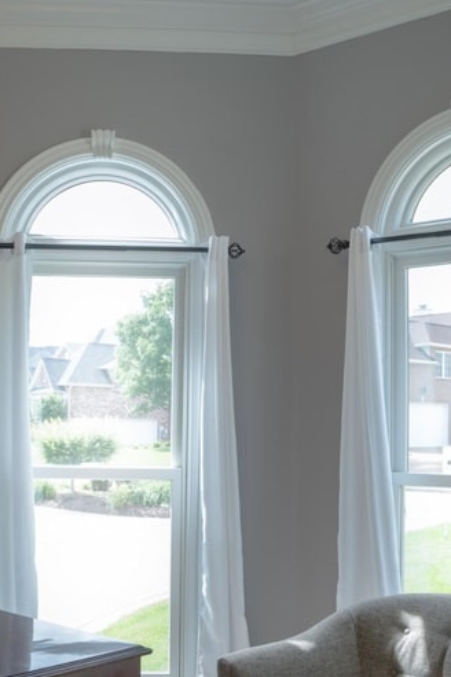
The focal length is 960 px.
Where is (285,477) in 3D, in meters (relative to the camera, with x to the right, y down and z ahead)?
(0.26, 0.60, 4.08)

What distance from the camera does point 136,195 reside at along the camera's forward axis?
4261 mm

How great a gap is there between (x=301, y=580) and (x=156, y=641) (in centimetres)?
68

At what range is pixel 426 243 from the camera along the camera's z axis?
3.80 m

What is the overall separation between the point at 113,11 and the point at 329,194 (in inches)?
48.2

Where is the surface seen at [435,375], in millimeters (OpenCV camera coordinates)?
(837, 149, 3810)

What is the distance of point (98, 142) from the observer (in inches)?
162

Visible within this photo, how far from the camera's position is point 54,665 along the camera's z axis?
2278 millimetres

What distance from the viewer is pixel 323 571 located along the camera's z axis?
13.0 feet

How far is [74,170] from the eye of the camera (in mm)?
4217

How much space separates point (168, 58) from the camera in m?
4.22

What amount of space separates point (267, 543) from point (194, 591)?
14.6 inches

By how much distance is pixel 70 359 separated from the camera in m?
4.19

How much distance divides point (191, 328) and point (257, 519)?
86 cm

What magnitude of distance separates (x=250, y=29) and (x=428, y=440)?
1933 mm

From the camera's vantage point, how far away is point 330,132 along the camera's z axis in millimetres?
4119

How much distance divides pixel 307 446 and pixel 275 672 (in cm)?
130

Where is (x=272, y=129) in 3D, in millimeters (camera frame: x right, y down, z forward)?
(209, -916, 4222)
